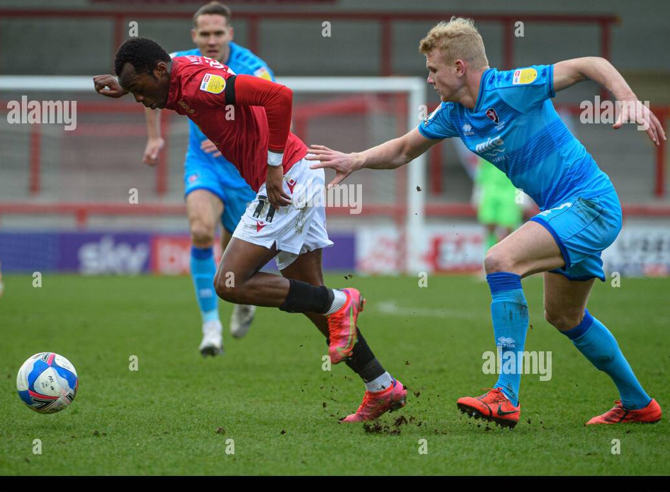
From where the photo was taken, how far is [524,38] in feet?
171

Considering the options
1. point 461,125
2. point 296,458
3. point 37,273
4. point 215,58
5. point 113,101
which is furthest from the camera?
point 113,101

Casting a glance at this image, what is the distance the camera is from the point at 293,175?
10.2 m

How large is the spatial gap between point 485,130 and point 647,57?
43.1 m

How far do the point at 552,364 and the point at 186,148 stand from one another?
25.2 metres

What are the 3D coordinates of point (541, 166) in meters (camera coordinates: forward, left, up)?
(9.49, -0.99, 0.38)

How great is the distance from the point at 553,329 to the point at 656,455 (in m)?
10.1

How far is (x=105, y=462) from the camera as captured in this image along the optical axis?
795 cm

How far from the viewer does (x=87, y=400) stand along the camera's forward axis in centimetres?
1109

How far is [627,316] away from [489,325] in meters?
2.20

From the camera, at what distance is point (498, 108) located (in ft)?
30.7

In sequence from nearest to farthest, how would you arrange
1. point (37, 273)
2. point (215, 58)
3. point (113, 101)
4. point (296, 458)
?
point (296, 458) < point (215, 58) < point (37, 273) < point (113, 101)

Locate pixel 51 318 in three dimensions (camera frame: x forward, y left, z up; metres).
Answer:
(19.89, 2.83, -0.72)

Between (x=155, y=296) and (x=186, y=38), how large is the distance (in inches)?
1010

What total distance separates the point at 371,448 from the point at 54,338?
8513mm

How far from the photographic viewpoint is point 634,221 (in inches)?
1667

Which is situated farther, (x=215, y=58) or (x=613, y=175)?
(x=613, y=175)

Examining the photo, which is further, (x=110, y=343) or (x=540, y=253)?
(x=110, y=343)

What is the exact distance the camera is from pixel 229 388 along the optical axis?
39.2ft

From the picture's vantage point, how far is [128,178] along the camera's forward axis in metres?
39.2

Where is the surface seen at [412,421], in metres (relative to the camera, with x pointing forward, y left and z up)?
(9.97, -0.39, -0.88)

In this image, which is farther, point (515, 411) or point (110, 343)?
point (110, 343)

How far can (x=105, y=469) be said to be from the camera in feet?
25.3
